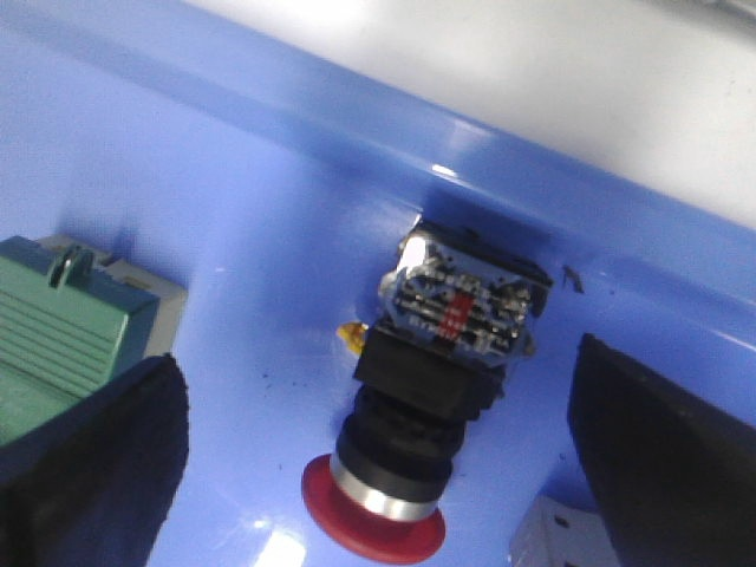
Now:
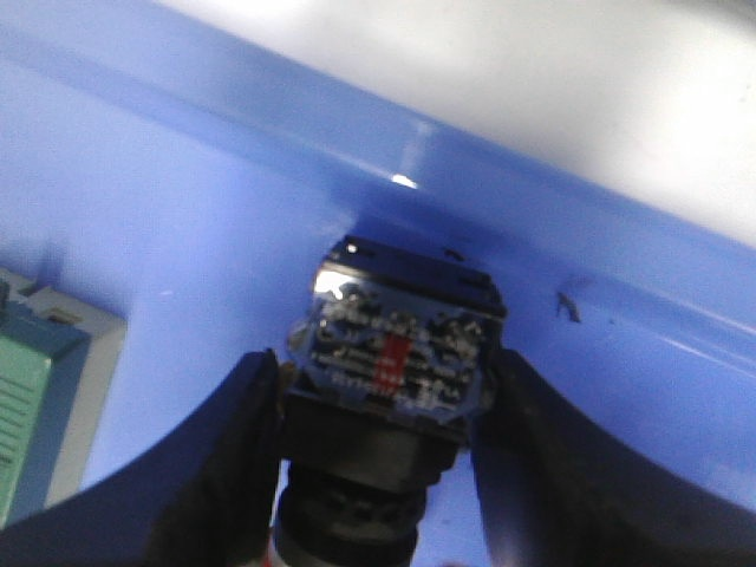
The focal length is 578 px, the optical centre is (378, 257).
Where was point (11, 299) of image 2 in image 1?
[93, 267]
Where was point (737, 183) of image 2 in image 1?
[728, 169]
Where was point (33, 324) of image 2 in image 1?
[112, 287]
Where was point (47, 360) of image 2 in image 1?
[125, 316]
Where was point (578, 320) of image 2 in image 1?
[582, 292]
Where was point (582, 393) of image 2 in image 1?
hidden
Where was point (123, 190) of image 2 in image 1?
[186, 177]
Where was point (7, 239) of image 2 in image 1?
[87, 219]
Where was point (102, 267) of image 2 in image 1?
[167, 244]
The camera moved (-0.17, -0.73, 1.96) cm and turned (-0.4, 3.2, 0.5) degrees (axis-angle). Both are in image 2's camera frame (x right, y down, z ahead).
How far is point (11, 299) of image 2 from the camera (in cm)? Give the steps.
Same point in image 1: (93, 267)
Lens distortion: small
With the camera's turn undone = (93, 267) rotated by (0.4, -3.2, -0.5) degrees = (52, 266)
Shift in x = 52 - 11 = 41 px
Pixels from centre = 52 - 378 = -326 px
Depth = (focal length * move right - pixels from centre * move ahead) / shift = (578 * (-0.17) - (-326) * 1.96) / 41 = (-98.26 - (-638.96)) / 41 = 540.7 / 41 = 13.2 cm
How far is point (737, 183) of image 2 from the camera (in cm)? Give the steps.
Same point in image 1: (728, 169)
Lens distortion: small
With the camera's turn undone = (728, 169) rotated by (0.4, -3.2, -0.5) degrees = (685, 165)
Shift in x = 685 - 737 = -52 px
Pixels from centre = 685 - 378 = 307 px
Depth = (focal length * move right - pixels from centre * move ahead) / shift = (578 * (-0.17) - 307 * 1.96) / (-52) = (-98.26 - 601.72) / (-52) = -699.98 / (-52) = 13.5 cm
